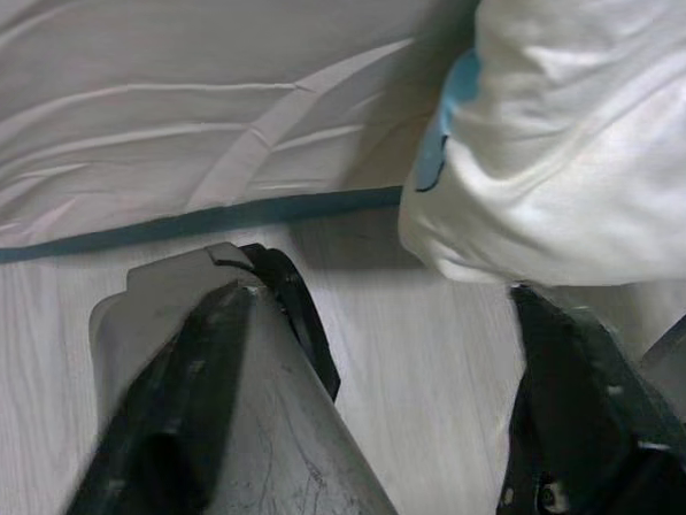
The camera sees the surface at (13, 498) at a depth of 50cm.
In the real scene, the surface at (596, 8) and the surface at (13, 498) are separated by 64cm, point to point.
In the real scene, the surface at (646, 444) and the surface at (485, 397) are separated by 56cm, point to point.
